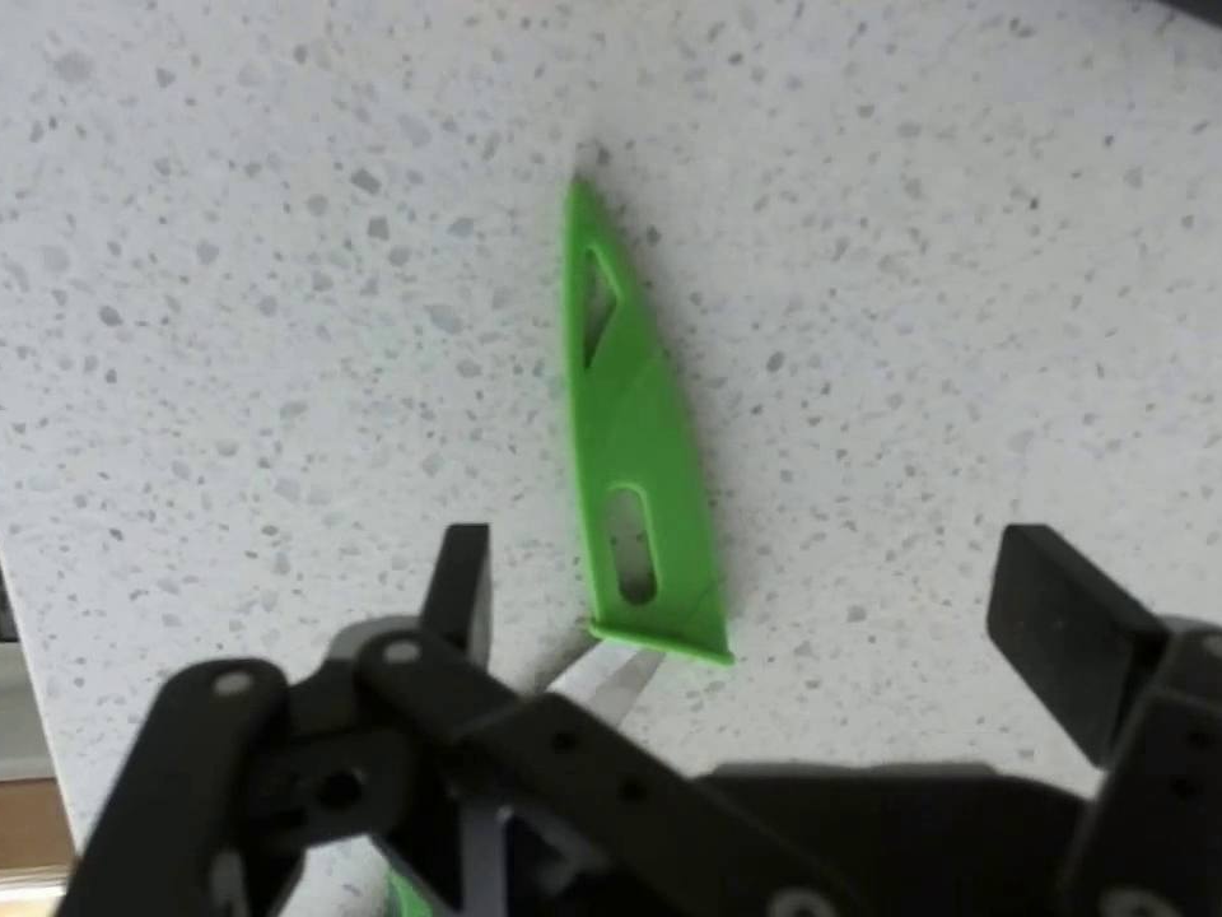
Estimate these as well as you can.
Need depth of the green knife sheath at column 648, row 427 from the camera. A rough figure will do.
0.18 m
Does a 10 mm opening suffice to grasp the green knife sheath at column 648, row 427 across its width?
no
